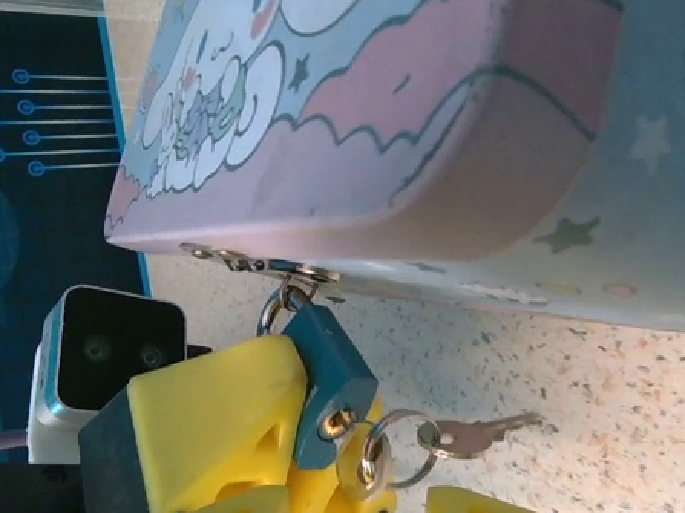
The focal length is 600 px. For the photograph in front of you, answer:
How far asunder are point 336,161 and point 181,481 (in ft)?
0.228

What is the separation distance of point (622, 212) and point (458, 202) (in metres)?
0.022

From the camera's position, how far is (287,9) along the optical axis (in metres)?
0.094

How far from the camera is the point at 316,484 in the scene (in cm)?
11.9

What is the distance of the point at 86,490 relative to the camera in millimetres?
133

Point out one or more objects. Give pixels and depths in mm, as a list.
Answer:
- key [374,461]: 123 mm
- padlock [328,371]: 114 mm
- cartoon-printed tin [469,118]: 53 mm

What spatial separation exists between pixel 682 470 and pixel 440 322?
101 millimetres

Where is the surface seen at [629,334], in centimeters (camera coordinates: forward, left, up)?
(16.3, -7.9, -2.2)

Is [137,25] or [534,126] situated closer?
[534,126]

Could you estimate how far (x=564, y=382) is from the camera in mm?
185

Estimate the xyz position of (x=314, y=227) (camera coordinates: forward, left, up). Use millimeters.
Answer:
(70, 3, 3)

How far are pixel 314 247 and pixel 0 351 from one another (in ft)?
2.307

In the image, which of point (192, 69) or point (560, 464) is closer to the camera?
point (192, 69)

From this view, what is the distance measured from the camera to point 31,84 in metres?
0.719

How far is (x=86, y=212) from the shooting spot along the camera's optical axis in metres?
0.729

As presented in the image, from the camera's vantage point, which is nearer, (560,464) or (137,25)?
(560,464)

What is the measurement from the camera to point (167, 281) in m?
0.602

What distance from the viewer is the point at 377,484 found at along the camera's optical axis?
0.412ft
